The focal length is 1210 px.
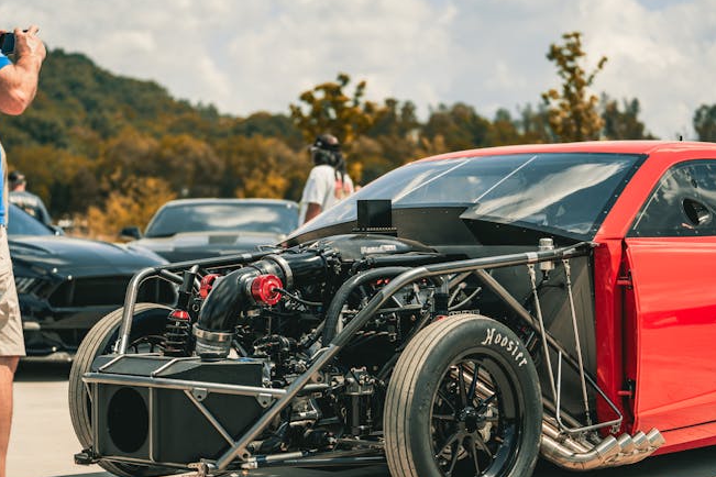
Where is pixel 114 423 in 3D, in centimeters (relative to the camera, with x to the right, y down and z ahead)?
(-96, 73, 474)

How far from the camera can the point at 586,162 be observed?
586 cm

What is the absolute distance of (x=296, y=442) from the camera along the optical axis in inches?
188

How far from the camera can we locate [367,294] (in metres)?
5.19

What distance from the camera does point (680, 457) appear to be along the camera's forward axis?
6304mm

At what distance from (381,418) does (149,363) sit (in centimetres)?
98

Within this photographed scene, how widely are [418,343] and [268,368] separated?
591mm

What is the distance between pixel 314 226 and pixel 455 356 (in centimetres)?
181

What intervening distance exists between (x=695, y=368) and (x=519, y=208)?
1.08 meters

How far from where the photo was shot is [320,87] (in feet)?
132

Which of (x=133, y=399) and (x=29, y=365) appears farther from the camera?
(x=29, y=365)

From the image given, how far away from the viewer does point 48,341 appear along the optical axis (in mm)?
9164

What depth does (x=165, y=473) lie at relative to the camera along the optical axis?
202 inches

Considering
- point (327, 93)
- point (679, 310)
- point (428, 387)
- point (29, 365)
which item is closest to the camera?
point (428, 387)

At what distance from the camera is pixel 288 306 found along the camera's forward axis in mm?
5159

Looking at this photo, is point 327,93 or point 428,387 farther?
point 327,93

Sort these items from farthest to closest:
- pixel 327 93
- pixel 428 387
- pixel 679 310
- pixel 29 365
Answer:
pixel 327 93, pixel 29 365, pixel 679 310, pixel 428 387

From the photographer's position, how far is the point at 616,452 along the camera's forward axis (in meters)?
5.03

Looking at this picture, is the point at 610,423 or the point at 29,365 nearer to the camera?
the point at 610,423

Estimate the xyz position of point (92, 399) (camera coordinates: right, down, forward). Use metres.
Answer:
(-1.06, 0.64, 4.80)

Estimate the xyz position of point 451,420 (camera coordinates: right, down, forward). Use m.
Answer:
(0.37, 0.72, 4.77)

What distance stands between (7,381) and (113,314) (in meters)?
1.29

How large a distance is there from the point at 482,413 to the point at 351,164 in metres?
35.4
